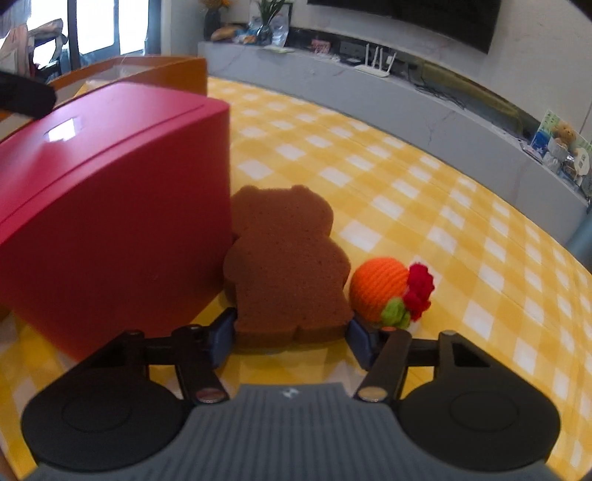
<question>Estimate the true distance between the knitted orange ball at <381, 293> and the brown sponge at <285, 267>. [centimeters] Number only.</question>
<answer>6.1</answer>
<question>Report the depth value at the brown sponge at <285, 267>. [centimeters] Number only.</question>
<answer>12.7</answer>
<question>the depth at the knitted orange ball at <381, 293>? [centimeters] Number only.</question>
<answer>15.0</answer>
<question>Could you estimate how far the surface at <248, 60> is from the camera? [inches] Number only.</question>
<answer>67.0</answer>
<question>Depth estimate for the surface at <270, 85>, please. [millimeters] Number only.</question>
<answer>1732</answer>
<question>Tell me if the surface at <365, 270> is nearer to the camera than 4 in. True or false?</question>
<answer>false</answer>
